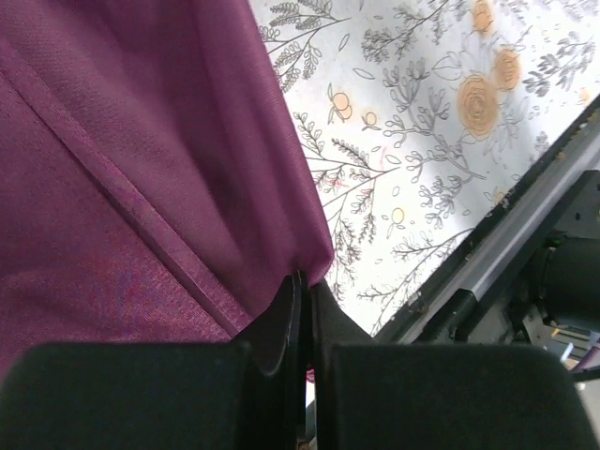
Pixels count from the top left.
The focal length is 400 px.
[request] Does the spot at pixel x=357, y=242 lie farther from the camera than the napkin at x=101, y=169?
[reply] yes
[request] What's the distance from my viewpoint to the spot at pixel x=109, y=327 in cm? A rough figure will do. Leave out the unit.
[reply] 15
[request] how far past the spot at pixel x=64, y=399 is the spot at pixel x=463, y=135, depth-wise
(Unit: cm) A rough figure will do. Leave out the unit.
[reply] 22
